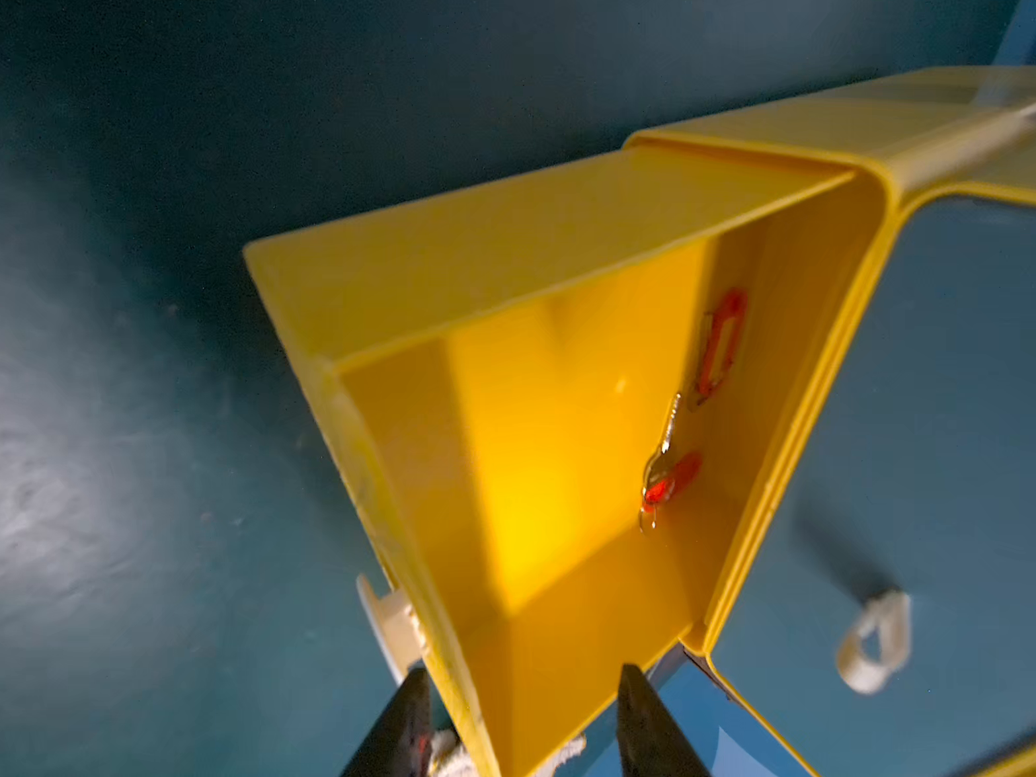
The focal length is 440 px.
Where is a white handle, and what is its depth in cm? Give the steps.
Pixel: (888, 612)
Edge pixels: (850, 686), (910, 598)
Size in the image = √((910 − 850)² + (686 − 598)²) = 107 px
Physical size ≈ 2.6 cm
Distance = focal length × physical size ÷ size in the image = 440 × 2.6 ÷ 107 = 10.7 cm
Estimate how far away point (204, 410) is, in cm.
9.8
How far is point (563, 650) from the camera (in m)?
0.19
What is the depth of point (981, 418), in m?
0.09
